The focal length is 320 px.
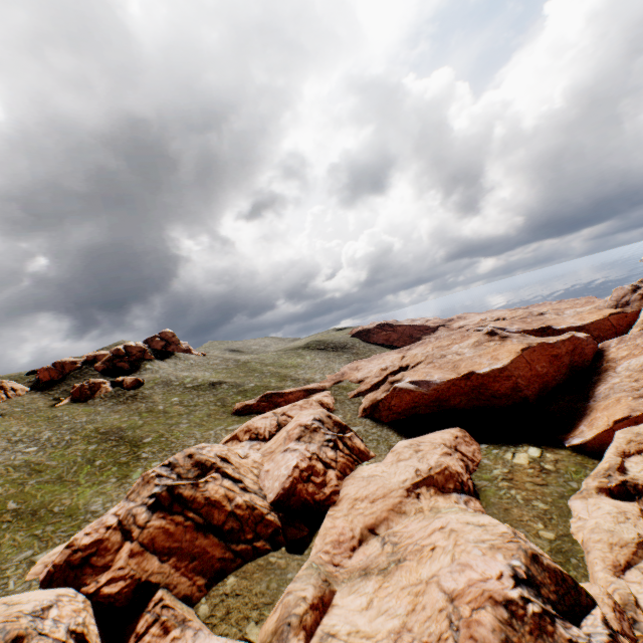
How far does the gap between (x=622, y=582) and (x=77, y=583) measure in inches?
1438

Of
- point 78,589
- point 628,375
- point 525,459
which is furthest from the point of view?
point 628,375

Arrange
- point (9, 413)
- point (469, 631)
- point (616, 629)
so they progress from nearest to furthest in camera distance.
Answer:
point (469, 631)
point (616, 629)
point (9, 413)

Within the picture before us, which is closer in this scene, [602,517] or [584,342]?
[602,517]

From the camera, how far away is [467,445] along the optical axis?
128 feet

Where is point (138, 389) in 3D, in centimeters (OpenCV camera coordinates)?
(-3618, 1338, 6344)

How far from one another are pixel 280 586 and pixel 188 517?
9138 mm

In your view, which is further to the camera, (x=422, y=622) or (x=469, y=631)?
(x=422, y=622)

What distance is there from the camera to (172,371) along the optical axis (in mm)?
73625

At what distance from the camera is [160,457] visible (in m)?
42.0

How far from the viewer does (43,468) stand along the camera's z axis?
39.9 metres

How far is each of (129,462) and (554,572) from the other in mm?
44437

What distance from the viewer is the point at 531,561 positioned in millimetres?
18406

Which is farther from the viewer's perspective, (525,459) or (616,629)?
(525,459)

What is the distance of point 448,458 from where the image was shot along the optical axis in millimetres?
33812

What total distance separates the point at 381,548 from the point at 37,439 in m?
51.3

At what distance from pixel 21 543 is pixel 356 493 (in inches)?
1200

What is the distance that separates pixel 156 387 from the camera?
6500 cm

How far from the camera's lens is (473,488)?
104ft

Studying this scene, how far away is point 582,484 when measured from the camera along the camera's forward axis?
30.7 metres

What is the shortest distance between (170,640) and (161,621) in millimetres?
1517

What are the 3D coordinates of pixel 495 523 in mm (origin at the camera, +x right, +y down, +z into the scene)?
(11564, 13430, 21328)

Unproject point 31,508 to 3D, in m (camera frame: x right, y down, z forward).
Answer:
(-29.55, 19.11, 32.78)
